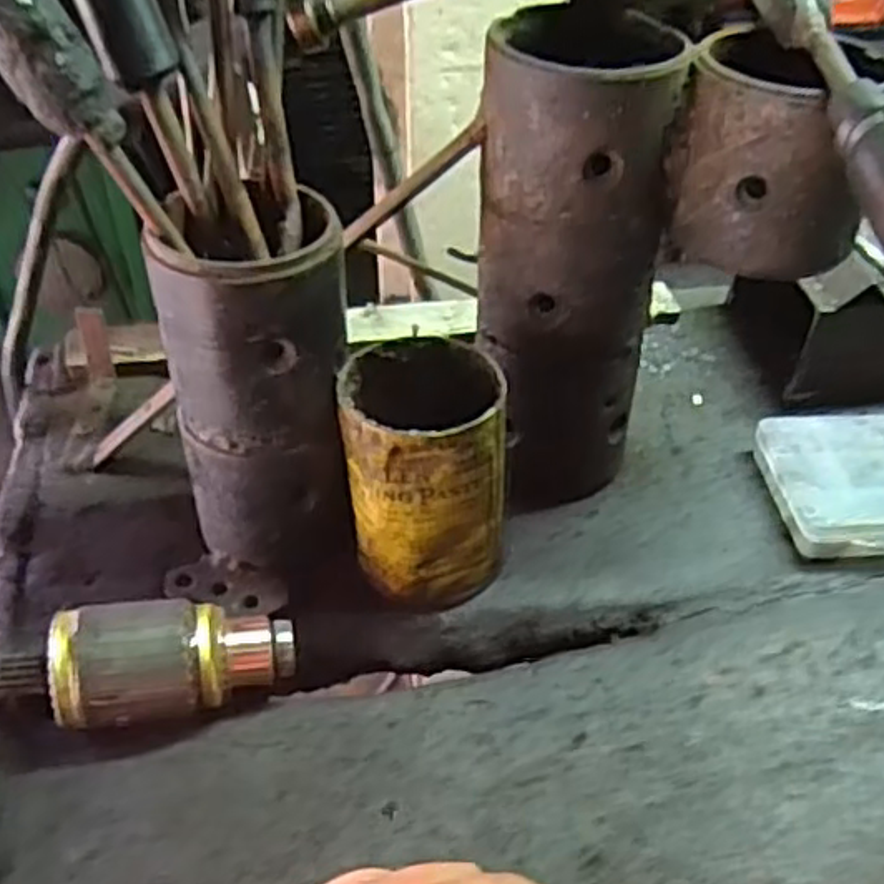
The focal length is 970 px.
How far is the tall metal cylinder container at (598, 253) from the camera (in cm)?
50.1
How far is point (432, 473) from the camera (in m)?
0.438
